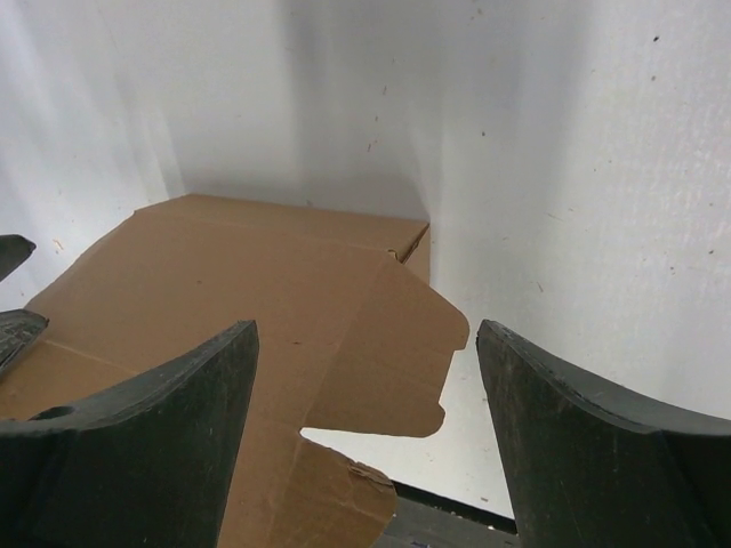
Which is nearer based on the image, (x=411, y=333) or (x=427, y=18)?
(x=411, y=333)

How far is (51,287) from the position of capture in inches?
9.83

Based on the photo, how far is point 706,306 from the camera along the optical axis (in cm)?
21.8

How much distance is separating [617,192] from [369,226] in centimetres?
12.4

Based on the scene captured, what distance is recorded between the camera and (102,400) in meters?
0.082

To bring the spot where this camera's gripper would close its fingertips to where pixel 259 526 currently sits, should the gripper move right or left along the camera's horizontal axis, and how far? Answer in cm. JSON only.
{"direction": "left", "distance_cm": 3.3}

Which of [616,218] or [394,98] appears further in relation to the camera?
[394,98]

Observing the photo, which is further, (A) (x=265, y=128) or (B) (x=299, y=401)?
(A) (x=265, y=128)

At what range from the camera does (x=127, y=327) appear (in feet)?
0.703

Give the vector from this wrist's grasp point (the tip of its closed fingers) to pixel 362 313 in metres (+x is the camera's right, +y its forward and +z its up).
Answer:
(-0.002, 0.039, -0.001)

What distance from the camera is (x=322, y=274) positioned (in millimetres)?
211

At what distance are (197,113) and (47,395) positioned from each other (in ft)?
0.626

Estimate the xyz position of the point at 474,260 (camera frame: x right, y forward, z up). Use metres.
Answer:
(0.059, 0.255, 0.005)

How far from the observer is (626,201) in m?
0.212

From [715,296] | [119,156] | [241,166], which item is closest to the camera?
[715,296]

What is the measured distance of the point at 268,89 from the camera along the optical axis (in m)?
0.269

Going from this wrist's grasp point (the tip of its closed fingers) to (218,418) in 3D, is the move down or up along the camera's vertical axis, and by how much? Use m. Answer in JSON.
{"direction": "down", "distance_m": 0.020}

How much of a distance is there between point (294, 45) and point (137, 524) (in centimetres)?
24.4

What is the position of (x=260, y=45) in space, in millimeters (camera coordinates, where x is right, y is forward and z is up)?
(-63, 260, 130)

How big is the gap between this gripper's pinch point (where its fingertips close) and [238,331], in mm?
42

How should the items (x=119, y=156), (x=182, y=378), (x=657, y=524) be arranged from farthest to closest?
(x=119, y=156), (x=182, y=378), (x=657, y=524)

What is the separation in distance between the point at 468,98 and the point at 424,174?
4.5cm

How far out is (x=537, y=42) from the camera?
0.204 m

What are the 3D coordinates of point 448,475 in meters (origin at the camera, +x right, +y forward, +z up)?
(0.062, 0.354, -0.163)

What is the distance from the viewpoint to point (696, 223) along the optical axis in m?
0.206

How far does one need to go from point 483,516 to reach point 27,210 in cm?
49.8

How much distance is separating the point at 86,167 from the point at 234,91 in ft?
0.572
